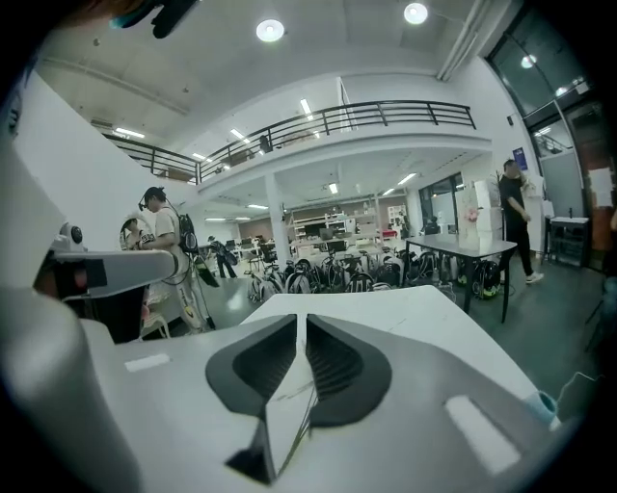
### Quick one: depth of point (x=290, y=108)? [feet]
13.4

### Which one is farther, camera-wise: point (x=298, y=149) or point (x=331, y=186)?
point (x=331, y=186)

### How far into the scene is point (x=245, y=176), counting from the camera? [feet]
10.1

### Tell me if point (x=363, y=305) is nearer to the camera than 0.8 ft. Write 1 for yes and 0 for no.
0

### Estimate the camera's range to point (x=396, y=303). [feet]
1.4

